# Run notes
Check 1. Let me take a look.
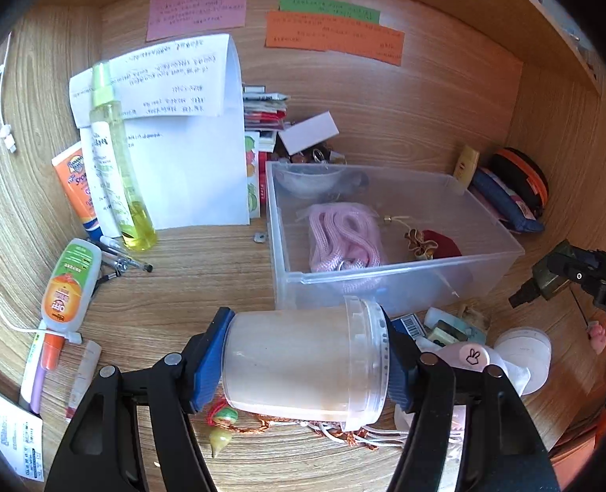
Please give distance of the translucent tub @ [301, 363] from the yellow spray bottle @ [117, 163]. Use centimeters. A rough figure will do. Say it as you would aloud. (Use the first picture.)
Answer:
twenty-three centimetres
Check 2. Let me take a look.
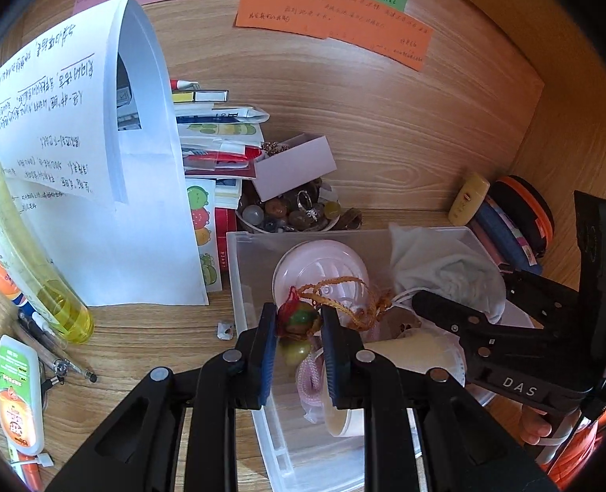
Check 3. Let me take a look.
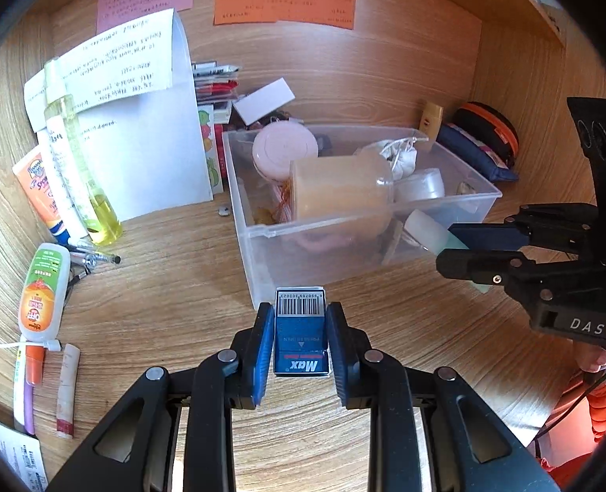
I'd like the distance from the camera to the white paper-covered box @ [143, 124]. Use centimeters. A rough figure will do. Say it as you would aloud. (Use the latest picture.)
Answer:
eighteen centimetres
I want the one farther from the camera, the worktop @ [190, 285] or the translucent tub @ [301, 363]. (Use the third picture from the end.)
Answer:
the worktop
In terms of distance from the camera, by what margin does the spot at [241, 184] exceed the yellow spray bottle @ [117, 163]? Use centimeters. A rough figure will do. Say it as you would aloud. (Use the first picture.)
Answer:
eight centimetres
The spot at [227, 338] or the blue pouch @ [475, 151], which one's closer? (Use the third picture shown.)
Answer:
the spot at [227, 338]
